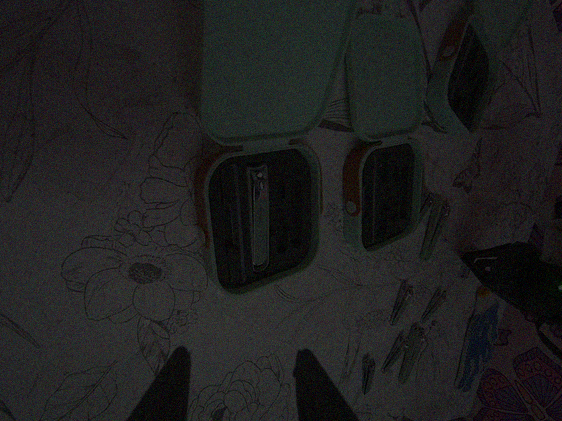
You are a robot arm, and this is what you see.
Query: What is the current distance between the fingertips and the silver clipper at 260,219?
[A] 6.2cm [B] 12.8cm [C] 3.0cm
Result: [B]
